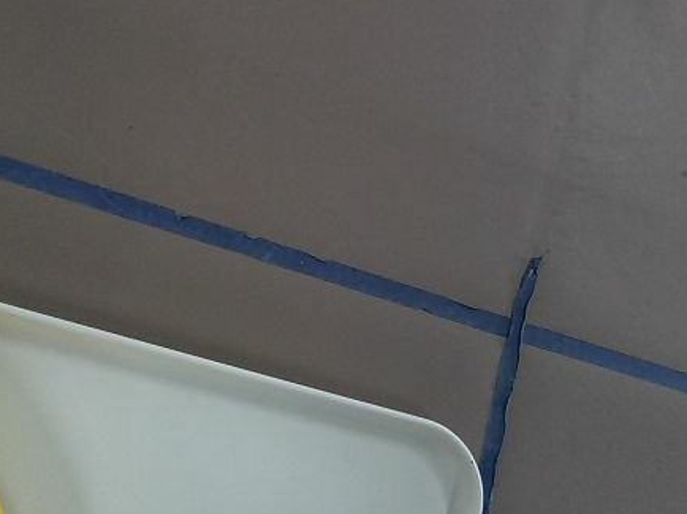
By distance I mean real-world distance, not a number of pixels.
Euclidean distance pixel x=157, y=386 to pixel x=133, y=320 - 3.0 centimeters
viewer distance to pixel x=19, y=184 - 30.9 centimeters
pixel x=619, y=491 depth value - 35.2 centimeters
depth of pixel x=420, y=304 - 34.4 centimeters
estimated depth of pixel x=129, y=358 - 30.2 centimeters
